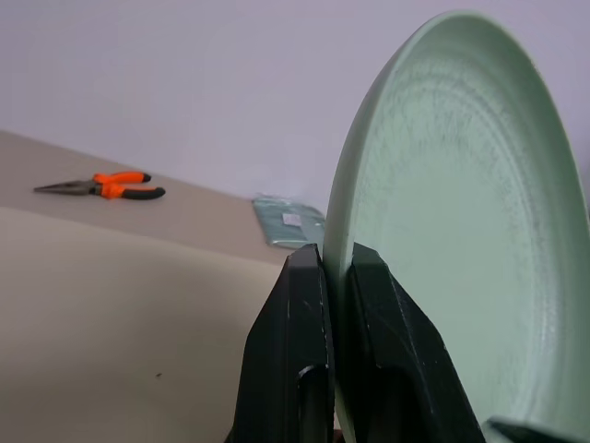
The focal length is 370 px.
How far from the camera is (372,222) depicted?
0.400ft

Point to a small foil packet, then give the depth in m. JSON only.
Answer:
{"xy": [289, 222], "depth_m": 0.585}

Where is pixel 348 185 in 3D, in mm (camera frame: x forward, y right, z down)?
(82, 12, -9)

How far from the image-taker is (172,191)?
21.14 inches

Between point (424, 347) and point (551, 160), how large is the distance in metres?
0.185

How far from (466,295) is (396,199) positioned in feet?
0.202

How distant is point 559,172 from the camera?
198 mm

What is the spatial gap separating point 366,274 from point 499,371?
0.140 meters

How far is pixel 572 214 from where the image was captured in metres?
0.201

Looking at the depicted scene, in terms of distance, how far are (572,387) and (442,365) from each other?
18.2 centimetres

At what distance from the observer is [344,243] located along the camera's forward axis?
3.14 inches

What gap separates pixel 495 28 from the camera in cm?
14.8

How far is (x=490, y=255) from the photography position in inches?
6.92

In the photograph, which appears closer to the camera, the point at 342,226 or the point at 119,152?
the point at 342,226

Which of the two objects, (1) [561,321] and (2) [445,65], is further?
(1) [561,321]

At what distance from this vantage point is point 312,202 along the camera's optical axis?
0.679m

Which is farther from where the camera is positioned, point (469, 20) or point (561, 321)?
point (561, 321)

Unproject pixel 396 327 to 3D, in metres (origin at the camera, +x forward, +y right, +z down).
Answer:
(0.065, 0.018, 0.018)
